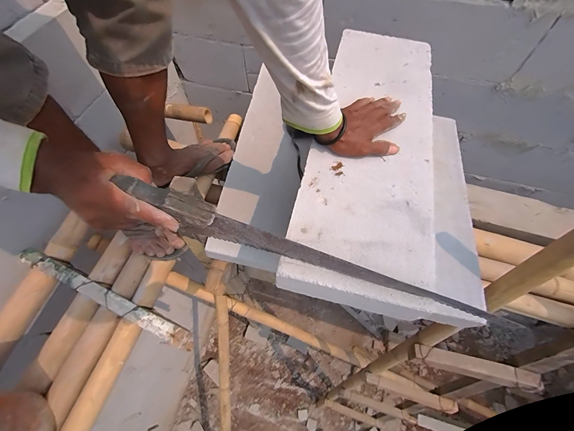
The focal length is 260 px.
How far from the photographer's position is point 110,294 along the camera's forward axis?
1.888 ft

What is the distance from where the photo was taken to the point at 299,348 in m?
2.565

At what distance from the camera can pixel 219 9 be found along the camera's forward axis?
93.8cm

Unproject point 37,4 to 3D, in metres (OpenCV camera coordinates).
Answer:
(-0.668, -0.564, 0.707)

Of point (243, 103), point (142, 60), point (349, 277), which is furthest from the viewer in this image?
point (243, 103)

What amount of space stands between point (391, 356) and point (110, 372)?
0.944m

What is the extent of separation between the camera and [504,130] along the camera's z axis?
97.3cm

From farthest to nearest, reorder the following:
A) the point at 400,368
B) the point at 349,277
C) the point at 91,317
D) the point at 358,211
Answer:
the point at 400,368 > the point at 91,317 > the point at 358,211 > the point at 349,277

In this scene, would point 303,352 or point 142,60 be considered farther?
point 303,352

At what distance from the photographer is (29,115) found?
1.221 ft

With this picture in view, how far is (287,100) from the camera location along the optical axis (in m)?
0.365

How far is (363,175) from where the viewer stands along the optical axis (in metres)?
0.409

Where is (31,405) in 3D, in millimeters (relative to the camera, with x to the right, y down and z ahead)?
(-449, 333, 464)

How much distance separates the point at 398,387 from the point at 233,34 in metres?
1.626

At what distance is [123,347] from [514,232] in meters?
1.026

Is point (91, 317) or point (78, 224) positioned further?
point (78, 224)

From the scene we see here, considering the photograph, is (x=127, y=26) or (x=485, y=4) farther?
(x=485, y=4)

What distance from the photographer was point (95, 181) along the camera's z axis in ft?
0.872

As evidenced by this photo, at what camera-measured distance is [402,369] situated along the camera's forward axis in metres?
2.375

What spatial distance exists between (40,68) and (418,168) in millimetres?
595

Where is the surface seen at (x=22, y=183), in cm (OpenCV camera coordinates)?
(-27.7, -3.4, 27.7)

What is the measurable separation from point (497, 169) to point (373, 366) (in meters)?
1.015

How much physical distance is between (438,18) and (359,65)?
0.408 meters
